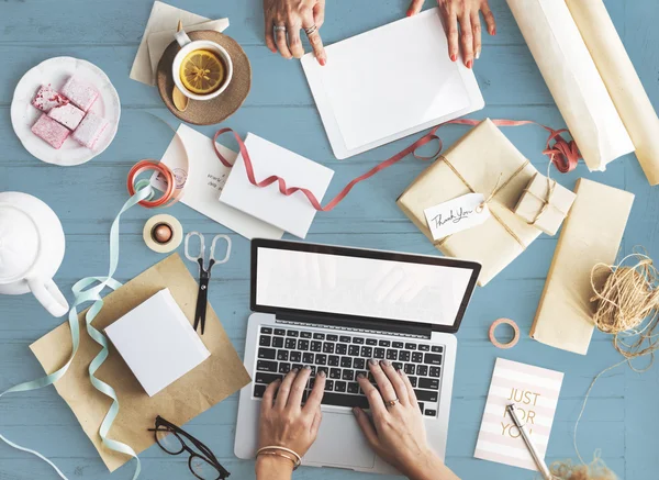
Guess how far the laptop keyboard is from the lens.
1.3 metres
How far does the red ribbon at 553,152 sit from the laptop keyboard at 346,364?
0.4 metres
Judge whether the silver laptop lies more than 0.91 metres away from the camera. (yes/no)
yes
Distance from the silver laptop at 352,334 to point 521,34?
0.5 metres
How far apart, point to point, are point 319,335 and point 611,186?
0.5 metres
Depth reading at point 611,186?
1.3 metres
